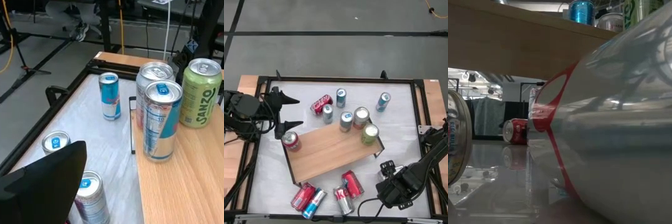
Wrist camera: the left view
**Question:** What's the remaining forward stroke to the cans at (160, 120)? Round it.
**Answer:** 19 centimeters.

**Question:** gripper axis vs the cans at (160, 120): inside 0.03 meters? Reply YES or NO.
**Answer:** NO.

